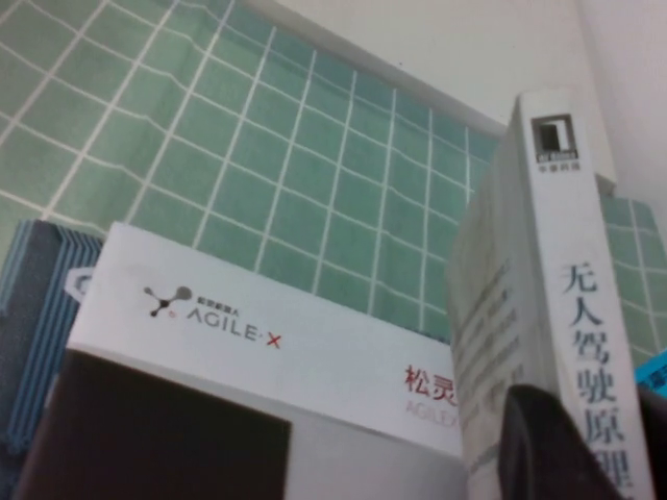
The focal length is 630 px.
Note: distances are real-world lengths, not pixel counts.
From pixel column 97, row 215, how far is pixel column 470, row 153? Approx. 0.370m.
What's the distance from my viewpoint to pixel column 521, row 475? Approx. 0.096m.
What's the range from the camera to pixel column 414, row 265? Approx. 0.483m.
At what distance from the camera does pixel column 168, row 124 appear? Approx. 0.451m.
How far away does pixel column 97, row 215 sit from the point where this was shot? Approx. 0.382m.
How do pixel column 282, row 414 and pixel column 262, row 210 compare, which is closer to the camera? Pixel column 282, row 414.
